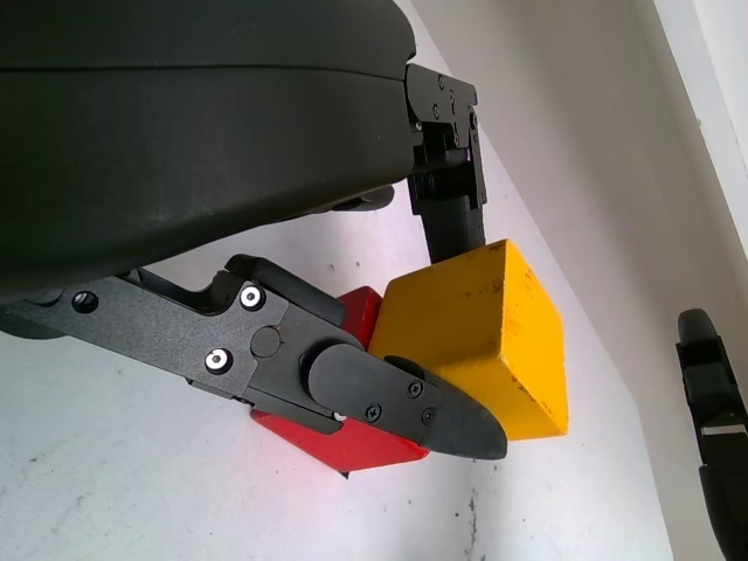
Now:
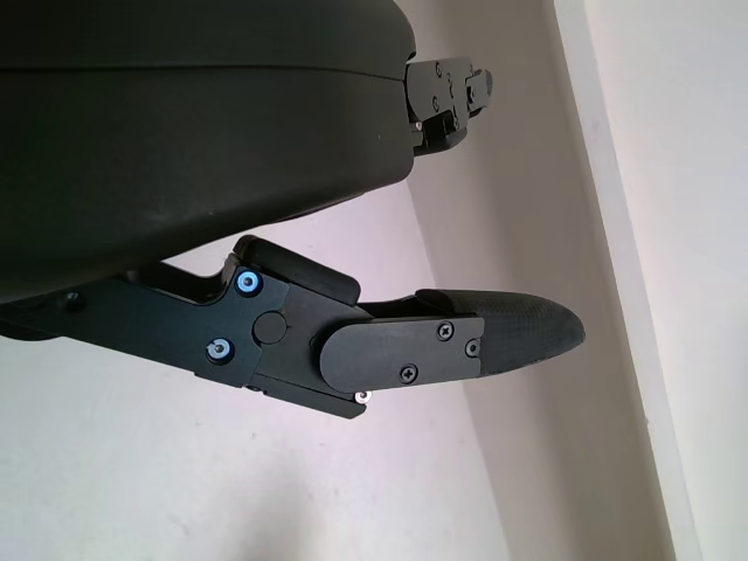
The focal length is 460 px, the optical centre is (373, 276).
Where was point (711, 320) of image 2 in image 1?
out of view
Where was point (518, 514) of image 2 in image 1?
[585, 250]
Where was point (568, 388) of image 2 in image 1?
[620, 93]
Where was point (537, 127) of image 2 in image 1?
out of view
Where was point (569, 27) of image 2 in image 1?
out of view
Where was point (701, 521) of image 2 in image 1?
out of view
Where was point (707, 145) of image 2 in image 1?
out of view
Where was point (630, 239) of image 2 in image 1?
out of view
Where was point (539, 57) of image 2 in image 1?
out of view
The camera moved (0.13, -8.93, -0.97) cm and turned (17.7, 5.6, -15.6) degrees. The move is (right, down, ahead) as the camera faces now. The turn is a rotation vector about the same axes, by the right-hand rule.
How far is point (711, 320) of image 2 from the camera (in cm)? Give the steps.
Match in image 1: out of view, so can't triangulate
Depth by eye ≈ 42.4 cm
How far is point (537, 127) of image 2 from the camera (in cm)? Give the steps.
Match in image 1: out of view, so can't triangulate
Depth by eye ≈ 43.1 cm
